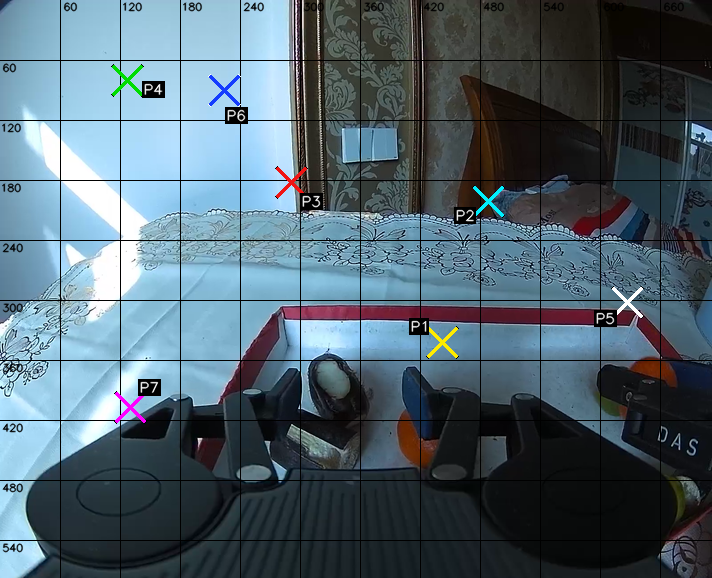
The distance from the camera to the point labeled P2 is one hundred four centimetres.
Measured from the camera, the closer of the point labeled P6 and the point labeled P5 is the point labeled P5.
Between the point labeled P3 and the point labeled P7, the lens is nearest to the point labeled P7.
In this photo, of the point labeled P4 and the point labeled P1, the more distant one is the point labeled P4.
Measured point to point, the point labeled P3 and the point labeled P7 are sixty-six centimetres apart.
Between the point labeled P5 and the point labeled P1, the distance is twenty-seven centimetres.
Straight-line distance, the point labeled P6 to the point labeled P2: eighty-eight centimetres.
